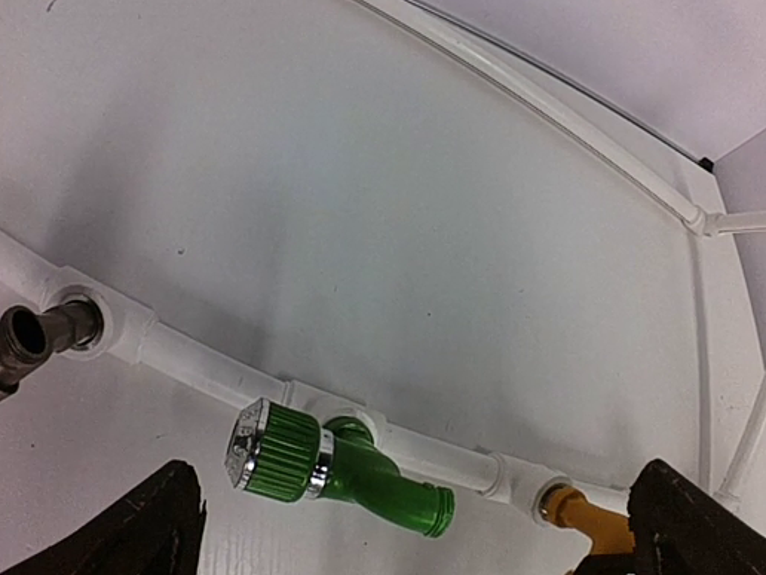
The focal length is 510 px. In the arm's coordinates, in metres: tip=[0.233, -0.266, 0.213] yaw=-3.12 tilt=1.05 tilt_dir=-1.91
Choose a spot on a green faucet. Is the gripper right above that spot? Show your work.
Green faucet: at (287, 459)
Spot straight below the gripper: (282, 485)
Offset right in the picture ≈ 0.000 m
Offset up in the picture ≈ 0.010 m
Picture right, in the arm's axes = (cos(yaw), sin(yaw)) = (cos(-3.12), sin(-3.12)) = (-1.000, -0.022)
Picture up, in the arm's axes = (-sin(yaw), cos(yaw)) = (0.022, -1.000)
Move = offset right × picture right + offset up × picture up = 0.000 × (-1.000, -0.022) + 0.010 × (0.022, -1.000) = (0.000, -0.010) m
Goal = tip + move = (0.233, -0.266) + (0.000, -0.010) = (0.233, -0.276) m
Length of the move = √(0.000² + (-0.010)²) = 0.010 m
Lined up (within 0.02 m)? 0.010 < 0.02, so yes
